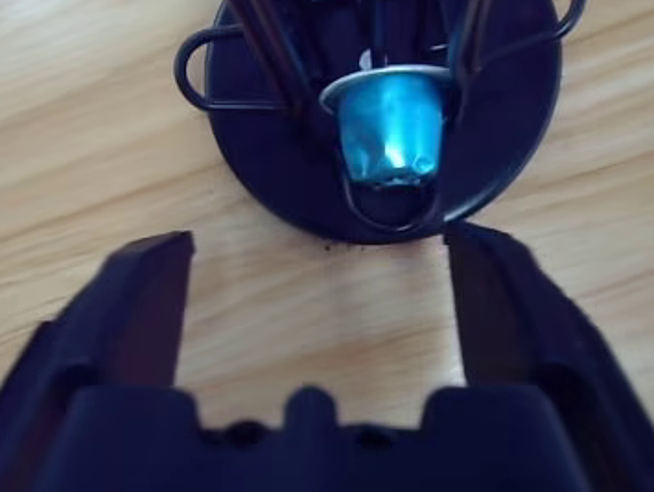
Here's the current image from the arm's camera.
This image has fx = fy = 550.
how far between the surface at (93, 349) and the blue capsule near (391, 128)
approx. 9.1 cm
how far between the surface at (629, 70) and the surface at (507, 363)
approx. 12.9 cm
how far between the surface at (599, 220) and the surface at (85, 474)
approx. 16.0 cm
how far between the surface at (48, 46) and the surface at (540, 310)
approx. 19.4 cm
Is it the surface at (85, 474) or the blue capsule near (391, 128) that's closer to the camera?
the surface at (85, 474)
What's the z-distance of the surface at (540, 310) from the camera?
approx. 8.3 cm
